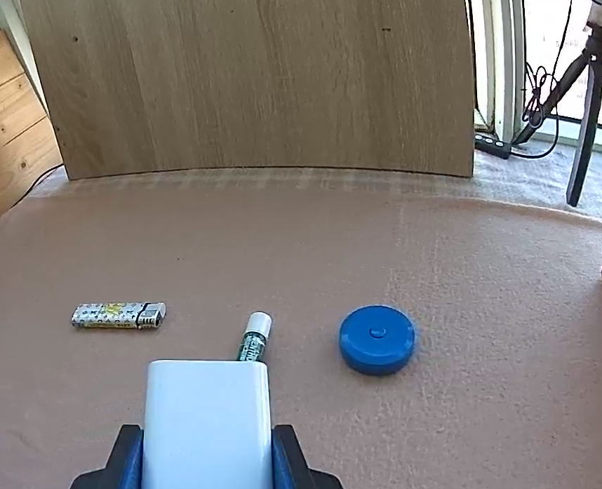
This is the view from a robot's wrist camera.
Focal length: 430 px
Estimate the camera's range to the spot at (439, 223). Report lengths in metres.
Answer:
0.376 m
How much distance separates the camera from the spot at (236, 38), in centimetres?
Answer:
43.7 cm
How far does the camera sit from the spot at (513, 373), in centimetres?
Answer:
24.6 cm
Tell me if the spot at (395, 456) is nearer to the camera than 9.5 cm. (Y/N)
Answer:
N
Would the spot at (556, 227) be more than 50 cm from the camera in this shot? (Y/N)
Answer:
N
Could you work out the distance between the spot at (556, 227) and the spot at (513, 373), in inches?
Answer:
7.1 in
